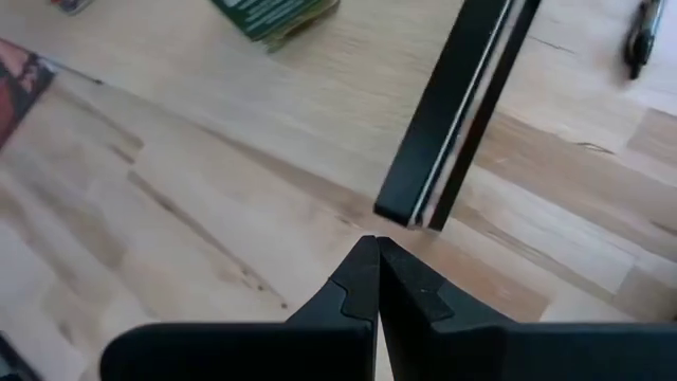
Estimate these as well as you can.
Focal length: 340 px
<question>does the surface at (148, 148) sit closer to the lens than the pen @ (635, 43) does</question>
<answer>No.</answer>
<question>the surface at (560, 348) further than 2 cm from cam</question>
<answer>Yes.</answer>
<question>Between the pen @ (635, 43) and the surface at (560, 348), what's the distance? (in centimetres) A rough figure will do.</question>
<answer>29 cm.</answer>
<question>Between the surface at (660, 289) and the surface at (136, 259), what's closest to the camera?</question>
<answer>The surface at (660, 289).</answer>
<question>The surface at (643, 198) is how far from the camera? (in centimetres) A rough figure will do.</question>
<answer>23 cm.</answer>
